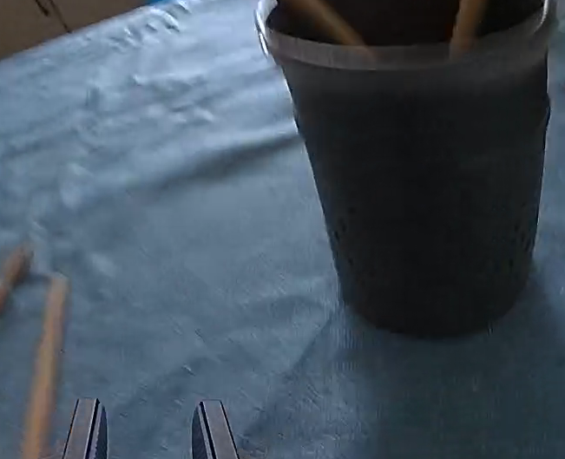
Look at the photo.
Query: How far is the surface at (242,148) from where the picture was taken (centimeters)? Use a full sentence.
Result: The camera is separated from the surface at (242,148) by 27.7 centimeters.
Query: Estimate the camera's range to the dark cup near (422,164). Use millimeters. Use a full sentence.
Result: The dark cup near (422,164) sits 121 millimeters from the camera.
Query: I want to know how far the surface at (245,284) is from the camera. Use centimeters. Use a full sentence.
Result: The surface at (245,284) has a depth from the camera of 20.9 centimeters.
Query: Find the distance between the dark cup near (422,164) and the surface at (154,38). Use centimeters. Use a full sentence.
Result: The distance separating the dark cup near (422,164) and the surface at (154,38) is roughly 37.9 centimeters.
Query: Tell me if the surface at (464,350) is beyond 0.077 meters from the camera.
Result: yes
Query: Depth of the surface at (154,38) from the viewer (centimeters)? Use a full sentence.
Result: From the lens, the surface at (154,38) is about 43.9 centimeters away.
